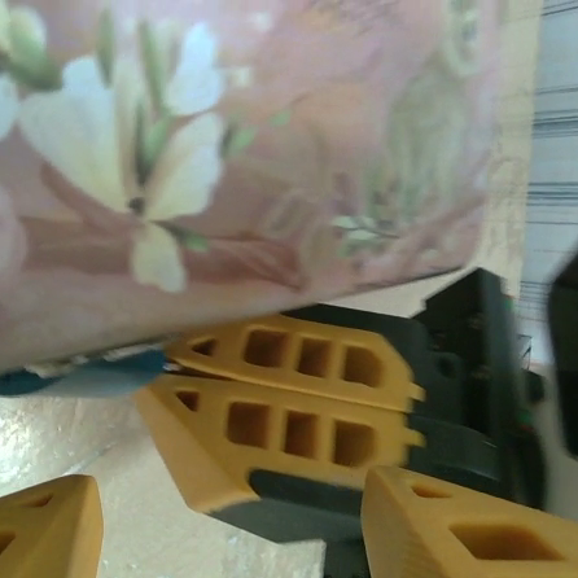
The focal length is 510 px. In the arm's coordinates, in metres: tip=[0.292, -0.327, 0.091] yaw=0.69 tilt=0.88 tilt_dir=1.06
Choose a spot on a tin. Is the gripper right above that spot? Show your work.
Tin: at (149, 154)
Where the gripper would land: (28, 397)
Error right in the image ≈ -0.027 m (measured in the arm's xy plane; from this camera angle, the point appears right of the landing spot)
Error up in the image ≈ 0.057 m
Image right, in the arm's axes = (cos(yaw), sin(yaw)) = (cos(0.69), sin(0.69)) = (0.771, 0.637)
Image up, in the arm's axes = (-sin(yaw), cos(yaw)) = (-0.637, 0.771)
Move = error right × image right + error up × image up = -0.027 × (0.771, 0.637) + 0.057 × (-0.637, 0.771) = (-0.057, 0.027) m
New position = tip + move = (0.292, -0.327) + (-0.057, 0.027) = (0.235, -0.300) m
Length of the move = √((-0.057)² + 0.027²) = 0.063 m
Lined up (within 0.02 m)? 0.063 ≥ 0.02, so no
